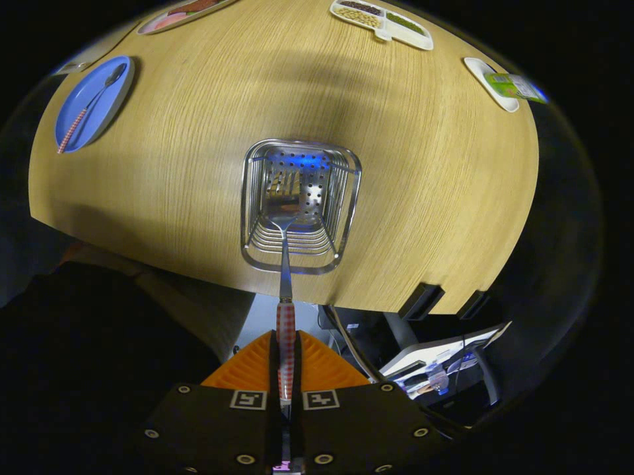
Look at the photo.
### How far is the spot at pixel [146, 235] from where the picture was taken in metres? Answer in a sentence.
From the viewpoint of this photo, the spot at pixel [146, 235] is 0.229 m away.

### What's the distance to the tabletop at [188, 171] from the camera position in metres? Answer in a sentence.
The picture puts the tabletop at [188, 171] at a depth of 0.201 m.

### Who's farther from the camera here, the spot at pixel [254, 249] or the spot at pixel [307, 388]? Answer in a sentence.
Of the two, the spot at pixel [254, 249] and the spot at pixel [307, 388], the farther is the spot at pixel [254, 249].

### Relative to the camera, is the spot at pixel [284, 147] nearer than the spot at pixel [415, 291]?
yes

